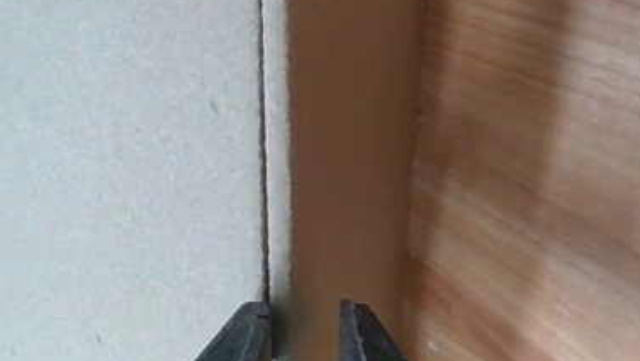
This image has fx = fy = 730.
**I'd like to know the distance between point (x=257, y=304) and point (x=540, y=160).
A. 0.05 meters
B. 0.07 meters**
B. 0.07 meters

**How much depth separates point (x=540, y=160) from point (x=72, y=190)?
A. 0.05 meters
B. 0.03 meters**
B. 0.03 meters

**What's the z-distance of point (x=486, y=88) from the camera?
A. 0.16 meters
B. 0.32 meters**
A. 0.16 meters

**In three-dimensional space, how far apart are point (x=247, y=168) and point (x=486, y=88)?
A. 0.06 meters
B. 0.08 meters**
A. 0.06 meters

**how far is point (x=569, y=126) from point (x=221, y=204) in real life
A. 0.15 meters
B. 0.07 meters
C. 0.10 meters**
B. 0.07 meters

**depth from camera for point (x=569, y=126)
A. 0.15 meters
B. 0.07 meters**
A. 0.15 meters

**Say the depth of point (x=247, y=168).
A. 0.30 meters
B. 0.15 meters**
B. 0.15 meters

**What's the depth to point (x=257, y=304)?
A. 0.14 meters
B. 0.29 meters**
A. 0.14 meters

